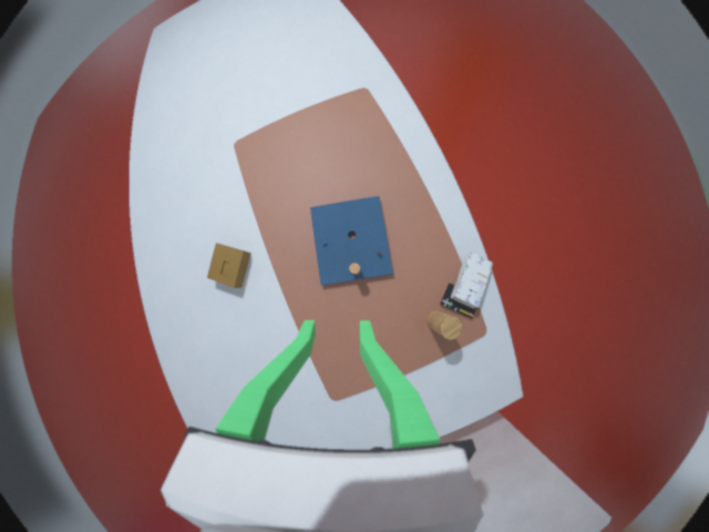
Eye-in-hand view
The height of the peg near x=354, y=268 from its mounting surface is 4 centimetres.
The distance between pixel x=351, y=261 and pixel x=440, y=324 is 16 centimetres.
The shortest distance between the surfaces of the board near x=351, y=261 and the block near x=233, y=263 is 11 centimetres.
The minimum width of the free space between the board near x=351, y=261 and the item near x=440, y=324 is 8 centimetres.
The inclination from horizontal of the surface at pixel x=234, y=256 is 2 deg.
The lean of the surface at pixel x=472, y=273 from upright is 82 deg.
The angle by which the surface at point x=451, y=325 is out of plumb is 89 deg.
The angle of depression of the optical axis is 85 deg.
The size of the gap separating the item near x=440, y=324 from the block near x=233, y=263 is 30 centimetres.
